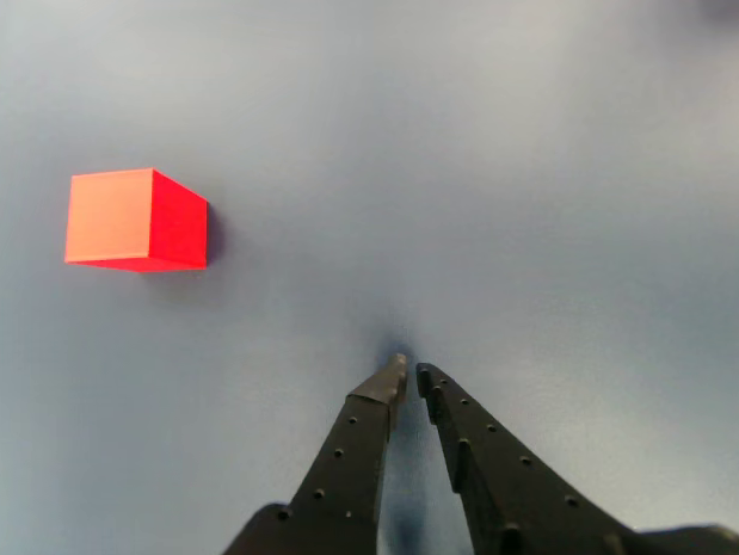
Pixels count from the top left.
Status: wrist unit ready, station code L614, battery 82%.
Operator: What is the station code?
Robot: L614
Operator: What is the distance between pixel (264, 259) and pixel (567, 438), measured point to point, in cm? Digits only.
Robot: 16.8
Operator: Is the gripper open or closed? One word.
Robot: Closed
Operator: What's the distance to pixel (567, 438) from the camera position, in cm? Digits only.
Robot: 13.6
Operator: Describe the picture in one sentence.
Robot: A red cube sits on a plain grey surface, to the left of a black gripper's two fingers.
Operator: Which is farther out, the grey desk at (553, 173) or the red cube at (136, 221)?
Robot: grey desk
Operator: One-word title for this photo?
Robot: Cube
